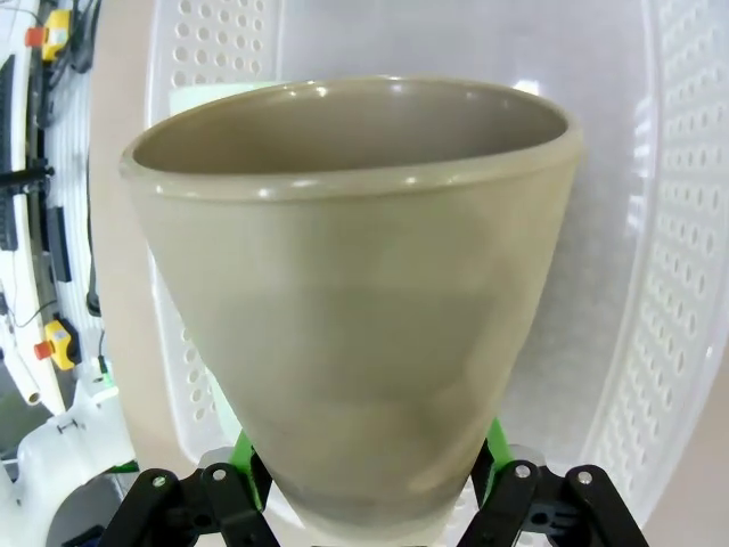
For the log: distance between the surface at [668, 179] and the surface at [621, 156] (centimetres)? 2.2 centimetres
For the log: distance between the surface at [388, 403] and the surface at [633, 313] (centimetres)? 13.9 centimetres
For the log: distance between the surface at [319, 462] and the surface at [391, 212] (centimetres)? 5.8 centimetres
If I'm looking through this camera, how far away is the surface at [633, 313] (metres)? 0.151 metres
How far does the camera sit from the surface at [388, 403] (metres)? 0.067 metres
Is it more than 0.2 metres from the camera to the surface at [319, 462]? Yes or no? No
